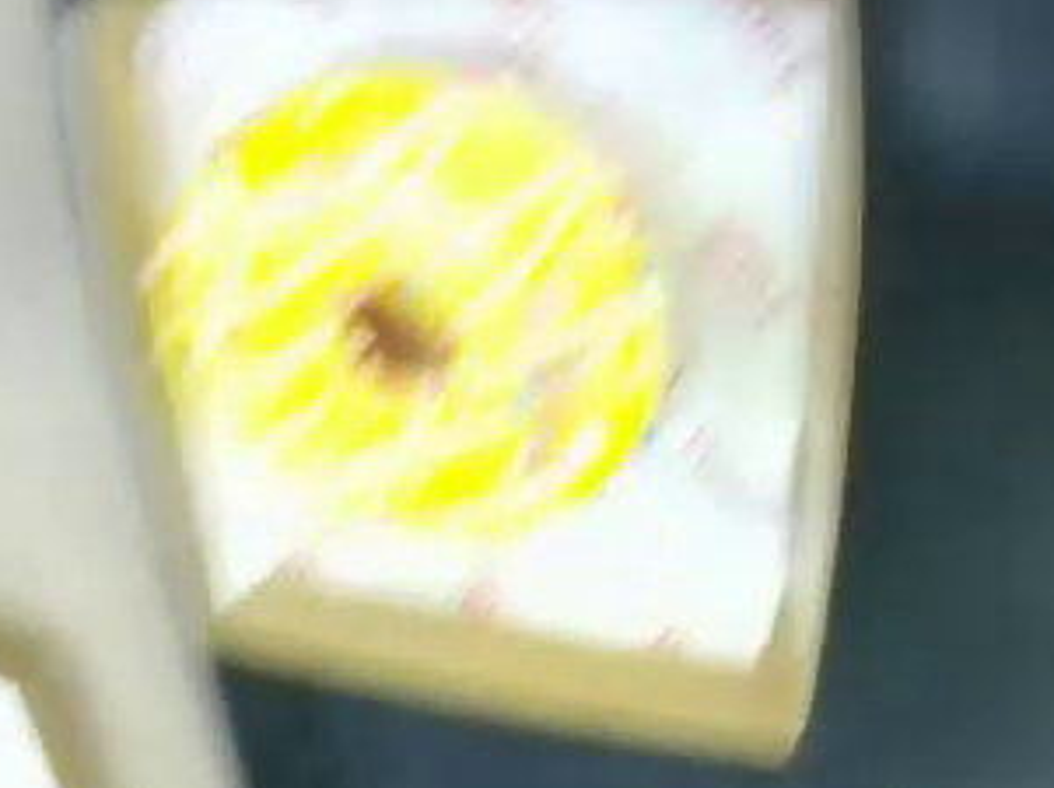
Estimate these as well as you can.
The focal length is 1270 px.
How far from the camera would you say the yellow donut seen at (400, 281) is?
Close to 213 millimeters.
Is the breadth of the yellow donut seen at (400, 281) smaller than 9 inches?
Yes
